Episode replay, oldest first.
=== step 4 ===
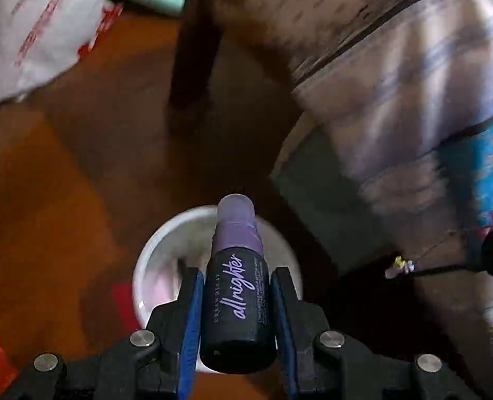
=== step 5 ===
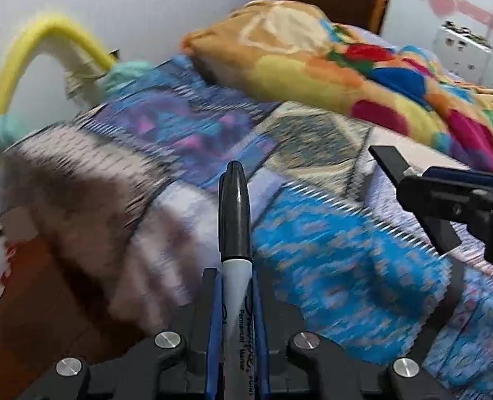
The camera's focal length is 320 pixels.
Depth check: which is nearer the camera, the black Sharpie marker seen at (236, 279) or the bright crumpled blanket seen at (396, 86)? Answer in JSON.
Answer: {"result": "black Sharpie marker"}
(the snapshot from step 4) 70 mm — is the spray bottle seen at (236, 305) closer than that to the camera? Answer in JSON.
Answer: {"result": false}
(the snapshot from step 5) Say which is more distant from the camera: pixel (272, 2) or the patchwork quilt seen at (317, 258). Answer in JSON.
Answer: {"result": "pixel (272, 2)"}
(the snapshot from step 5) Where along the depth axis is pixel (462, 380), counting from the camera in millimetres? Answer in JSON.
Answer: {"result_mm": 307}
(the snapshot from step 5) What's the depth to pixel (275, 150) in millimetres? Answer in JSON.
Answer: {"result_mm": 492}
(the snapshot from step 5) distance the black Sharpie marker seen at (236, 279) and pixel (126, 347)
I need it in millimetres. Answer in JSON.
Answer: {"result_mm": 696}
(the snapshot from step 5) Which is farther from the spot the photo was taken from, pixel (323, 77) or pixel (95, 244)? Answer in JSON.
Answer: {"result": "pixel (323, 77)"}
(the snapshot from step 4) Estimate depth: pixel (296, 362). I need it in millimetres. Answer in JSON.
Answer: {"result_mm": 73}
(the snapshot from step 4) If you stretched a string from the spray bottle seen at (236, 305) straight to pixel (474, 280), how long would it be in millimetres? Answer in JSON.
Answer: {"result_mm": 255}
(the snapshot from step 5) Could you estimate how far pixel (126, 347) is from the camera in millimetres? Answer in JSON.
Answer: {"result_mm": 668}
